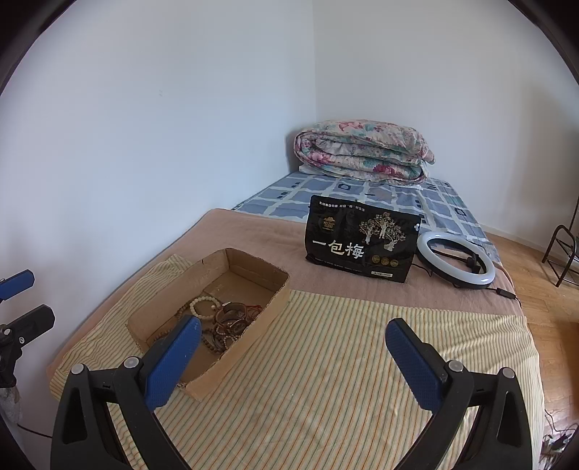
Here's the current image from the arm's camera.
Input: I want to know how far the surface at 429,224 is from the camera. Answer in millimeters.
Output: 687 millimeters
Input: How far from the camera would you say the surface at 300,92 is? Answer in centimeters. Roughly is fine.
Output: 110 centimeters
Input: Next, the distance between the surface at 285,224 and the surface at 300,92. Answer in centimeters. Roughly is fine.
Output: 99 centimeters
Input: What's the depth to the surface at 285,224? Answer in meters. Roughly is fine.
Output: 0.65 meters
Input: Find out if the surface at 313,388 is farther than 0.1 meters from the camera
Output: yes
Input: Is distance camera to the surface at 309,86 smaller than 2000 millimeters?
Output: yes
